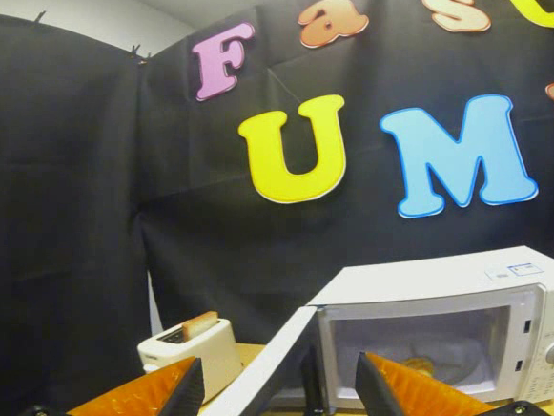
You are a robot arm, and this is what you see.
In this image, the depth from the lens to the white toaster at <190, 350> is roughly 18.7 inches.
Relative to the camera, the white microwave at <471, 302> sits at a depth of 12.0 inches.
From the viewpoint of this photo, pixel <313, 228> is 31.4 inches away.
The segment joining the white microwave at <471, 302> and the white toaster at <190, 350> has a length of 17.7 inches.
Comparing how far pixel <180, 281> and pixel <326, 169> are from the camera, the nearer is pixel <326, 169>.
